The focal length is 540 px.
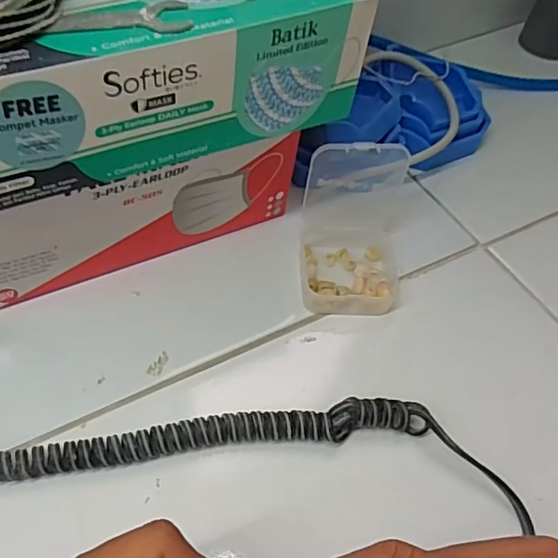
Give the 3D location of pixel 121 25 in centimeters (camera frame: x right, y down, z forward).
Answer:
(-6.4, -10.1, 22.1)

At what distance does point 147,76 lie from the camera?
0.723 feet

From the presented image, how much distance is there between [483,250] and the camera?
37.4 centimetres

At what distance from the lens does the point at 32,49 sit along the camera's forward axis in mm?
207

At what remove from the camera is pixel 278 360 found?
0.305 meters

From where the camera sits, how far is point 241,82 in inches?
9.63

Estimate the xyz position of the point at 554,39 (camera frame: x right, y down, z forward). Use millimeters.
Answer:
(233, -203, 518)

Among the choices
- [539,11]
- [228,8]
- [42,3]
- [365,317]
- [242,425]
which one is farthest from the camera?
[539,11]

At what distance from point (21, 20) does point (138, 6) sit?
49mm

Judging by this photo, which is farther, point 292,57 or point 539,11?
point 539,11

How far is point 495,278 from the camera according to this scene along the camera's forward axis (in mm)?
361

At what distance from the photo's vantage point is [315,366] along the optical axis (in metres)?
0.309

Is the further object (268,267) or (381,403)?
(268,267)

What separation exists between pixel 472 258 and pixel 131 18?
0.252 metres

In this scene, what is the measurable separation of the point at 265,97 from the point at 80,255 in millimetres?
133

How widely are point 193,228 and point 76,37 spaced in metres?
0.137

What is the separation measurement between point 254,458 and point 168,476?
0.146ft

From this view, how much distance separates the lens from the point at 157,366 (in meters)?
0.293

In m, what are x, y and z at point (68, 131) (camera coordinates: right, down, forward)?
(-0.087, -0.060, 0.219)

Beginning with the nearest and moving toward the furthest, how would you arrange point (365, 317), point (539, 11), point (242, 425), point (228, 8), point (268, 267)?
point (228, 8) < point (242, 425) < point (365, 317) < point (268, 267) < point (539, 11)

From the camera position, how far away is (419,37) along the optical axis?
1.773ft

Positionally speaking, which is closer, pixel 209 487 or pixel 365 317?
pixel 209 487

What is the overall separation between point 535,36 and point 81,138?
17.75 inches
